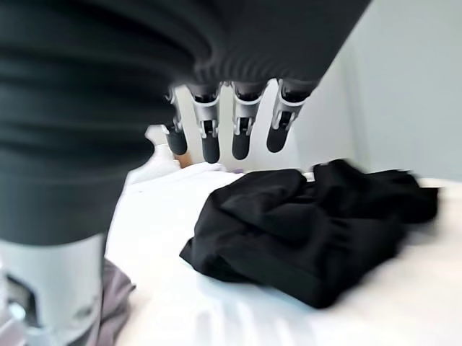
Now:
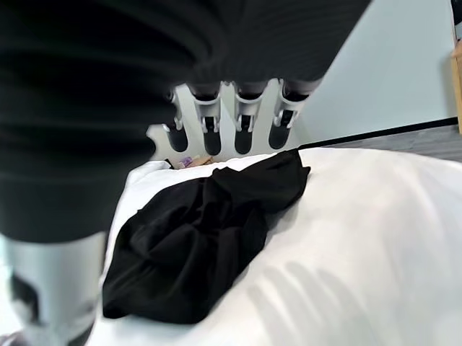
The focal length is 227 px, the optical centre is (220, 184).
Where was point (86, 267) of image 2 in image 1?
on the gripper
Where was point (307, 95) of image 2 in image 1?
on the gripper
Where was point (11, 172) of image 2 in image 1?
on the gripper
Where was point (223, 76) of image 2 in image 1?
on the gripper
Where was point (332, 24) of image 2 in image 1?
on the gripper
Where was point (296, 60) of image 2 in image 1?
on the gripper
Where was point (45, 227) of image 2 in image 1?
on the gripper
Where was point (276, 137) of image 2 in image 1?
on the gripper
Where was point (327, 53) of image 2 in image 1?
on the gripper
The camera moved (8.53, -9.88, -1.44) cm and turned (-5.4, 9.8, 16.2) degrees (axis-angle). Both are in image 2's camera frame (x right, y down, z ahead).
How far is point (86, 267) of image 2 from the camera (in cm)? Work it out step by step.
In image 1: it moves with the camera, so can't triangulate
Depth by eye ≈ 7.2 cm
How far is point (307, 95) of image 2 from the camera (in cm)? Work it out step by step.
In image 1: it moves with the camera, so can't triangulate
Depth by eye ≈ 12.4 cm
